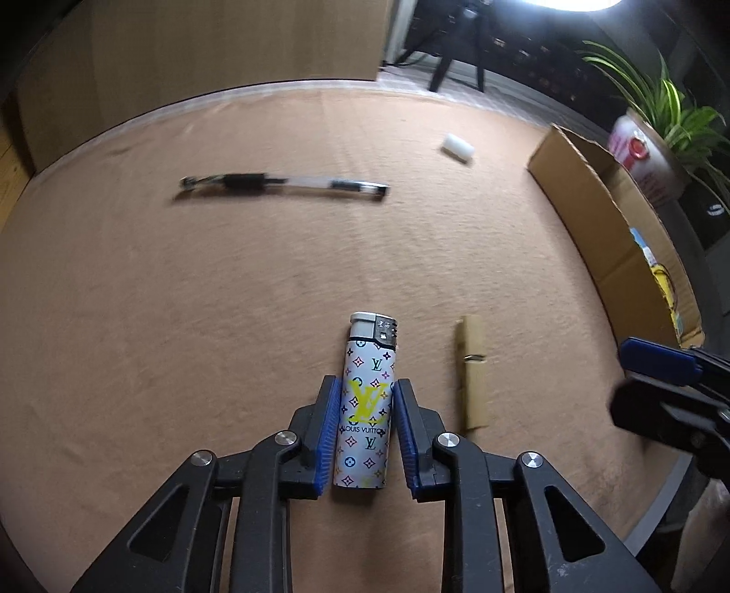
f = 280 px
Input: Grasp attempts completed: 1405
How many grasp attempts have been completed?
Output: 1405 grasp attempts
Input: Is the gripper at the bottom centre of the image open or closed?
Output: The gripper is closed around an object held between its jaws.
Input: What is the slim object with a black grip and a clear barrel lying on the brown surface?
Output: A pen
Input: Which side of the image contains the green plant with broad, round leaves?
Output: The green plant is on the right side, but its leaves are long and narrow rather than broad and round.
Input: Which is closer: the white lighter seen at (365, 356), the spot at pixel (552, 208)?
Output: The white lighter seen at (365, 356)
